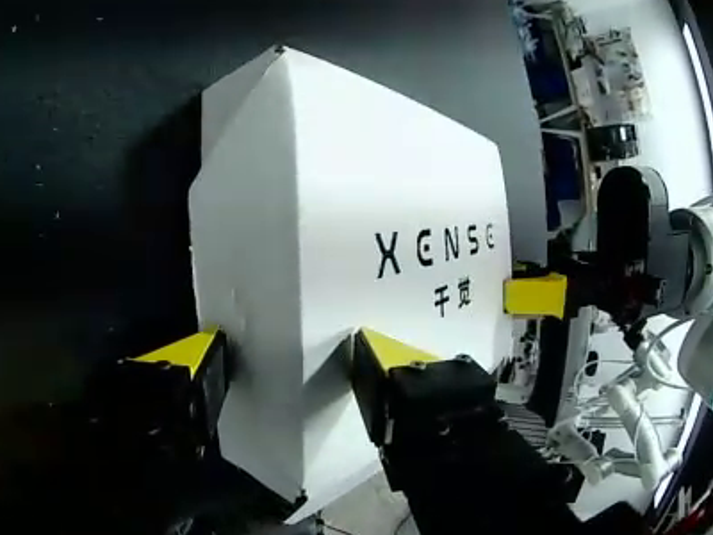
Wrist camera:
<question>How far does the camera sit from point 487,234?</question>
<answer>8.5 in</answer>
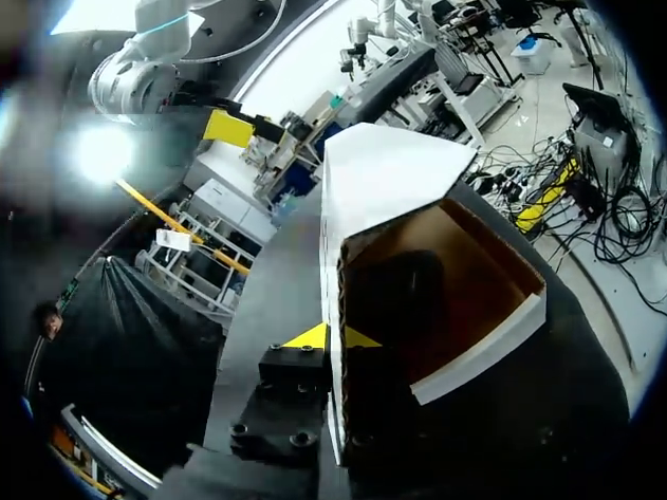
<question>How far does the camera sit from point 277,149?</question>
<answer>175.2 in</answer>
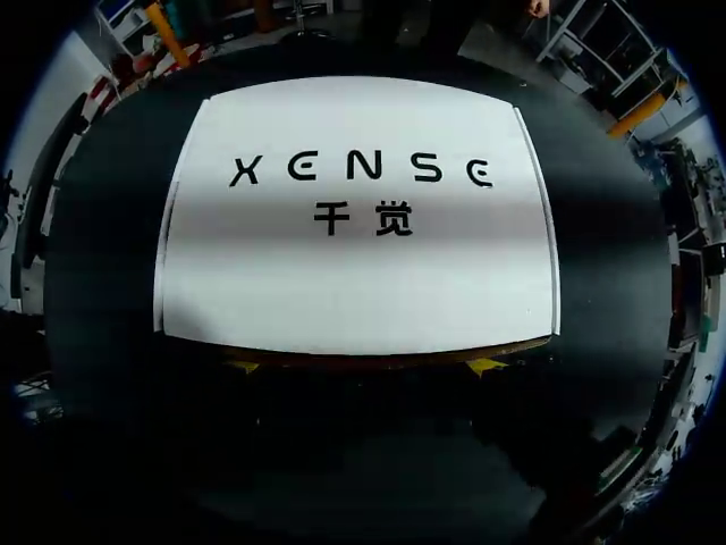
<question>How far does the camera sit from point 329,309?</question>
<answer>3.4 in</answer>
